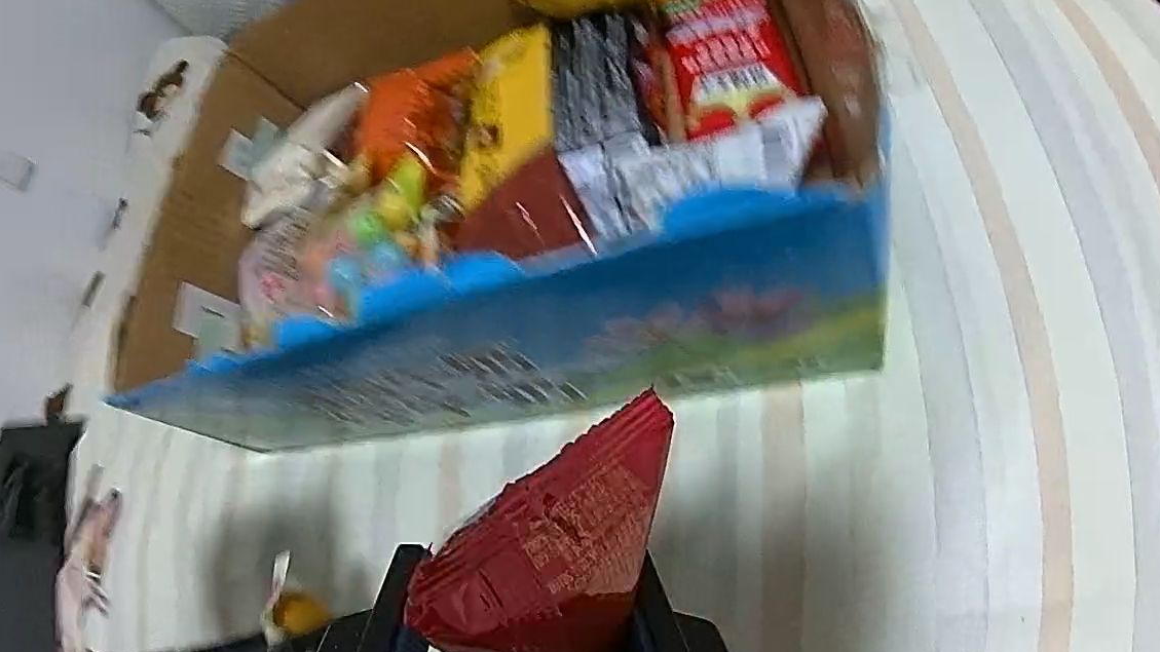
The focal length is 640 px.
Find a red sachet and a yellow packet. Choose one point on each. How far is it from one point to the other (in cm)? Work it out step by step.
Red sachet: at (527, 596), depth ≈ 9.0 cm
Yellow packet: at (511, 114), depth ≈ 28.5 cm
Gap in the image plane ≈ 17.0 cm
Depth gap = 28.5 − 9.0 = 19.5 cm
Distance = √(gap in the image plane² + depth gap²) = √(17.0² + 19.5²) = 25.9 cm
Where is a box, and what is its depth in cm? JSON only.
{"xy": [756, 285], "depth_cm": 15.6}
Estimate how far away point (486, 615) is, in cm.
8.8
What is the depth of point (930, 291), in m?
0.199
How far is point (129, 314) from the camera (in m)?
0.301
